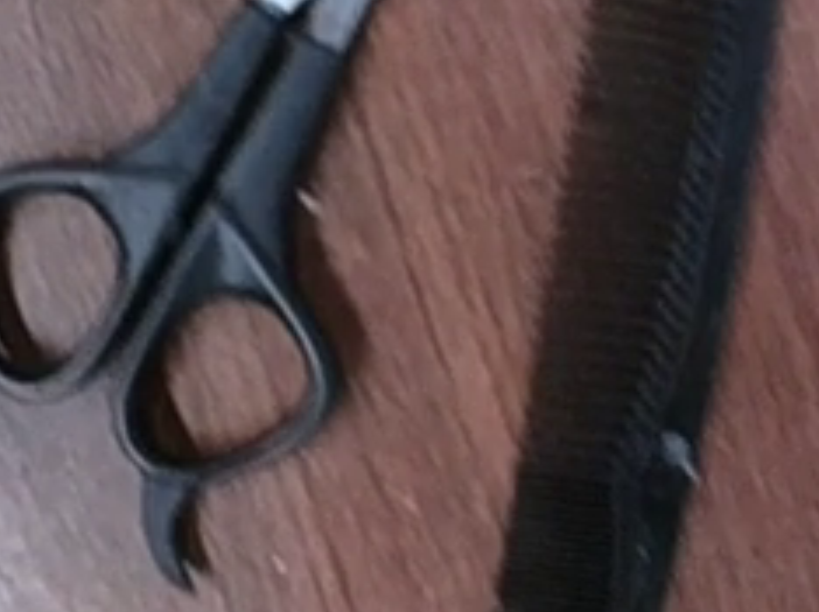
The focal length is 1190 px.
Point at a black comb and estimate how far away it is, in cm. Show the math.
Pixel: (677, 61)
Opposite edges: (532, 385), (704, 414)
Apparent span = sqrt((704 - 532)^2 + (414 - 385)^2) = 174 px
Physical span: about 2.4 cm
Depth = focal length * physical span / apparent span = 1190 * 2.4 / 174 = 16.4 cm
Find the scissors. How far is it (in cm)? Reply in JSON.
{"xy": [197, 201], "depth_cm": 14.7}
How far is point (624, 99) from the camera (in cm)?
15.2
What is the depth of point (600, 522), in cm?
15.3
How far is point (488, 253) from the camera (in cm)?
15.4
